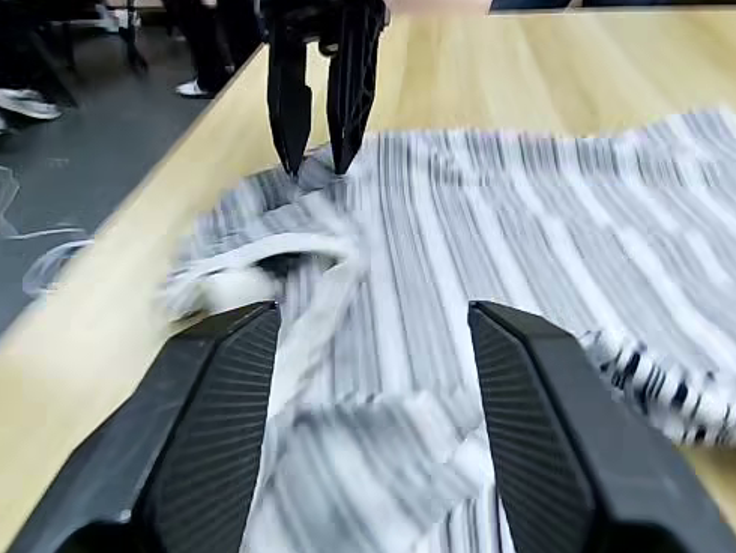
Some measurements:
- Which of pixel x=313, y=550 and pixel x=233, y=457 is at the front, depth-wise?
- pixel x=233, y=457
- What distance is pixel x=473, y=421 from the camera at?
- 17.8 centimetres
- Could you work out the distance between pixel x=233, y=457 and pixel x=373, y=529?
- 9.8 centimetres
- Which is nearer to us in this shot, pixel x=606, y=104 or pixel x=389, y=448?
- pixel x=389, y=448
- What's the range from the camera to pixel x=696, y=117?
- 35.0 centimetres
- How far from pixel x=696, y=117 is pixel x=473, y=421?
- 32.8 centimetres
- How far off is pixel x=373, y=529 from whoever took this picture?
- 15.2 centimetres
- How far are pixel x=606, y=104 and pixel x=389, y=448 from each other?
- 36.7 centimetres
